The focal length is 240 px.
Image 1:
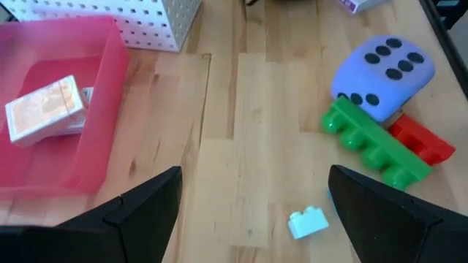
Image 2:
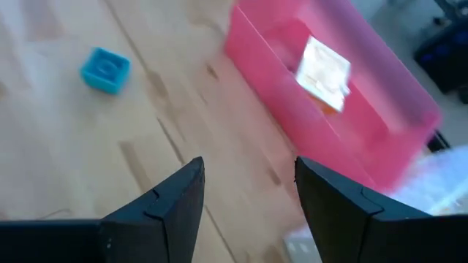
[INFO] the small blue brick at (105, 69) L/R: left
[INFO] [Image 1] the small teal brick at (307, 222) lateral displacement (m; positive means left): -0.061
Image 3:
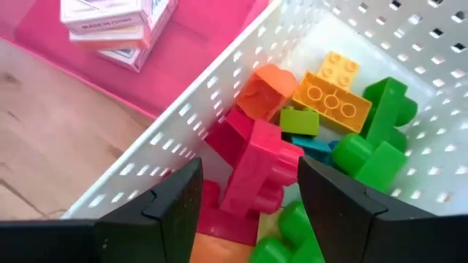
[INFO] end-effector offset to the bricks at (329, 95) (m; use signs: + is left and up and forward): (-0.073, +0.012, +0.110)
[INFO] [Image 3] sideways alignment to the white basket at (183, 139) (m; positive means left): +0.042
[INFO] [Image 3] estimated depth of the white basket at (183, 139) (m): 0.151
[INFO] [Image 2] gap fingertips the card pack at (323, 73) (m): 0.229
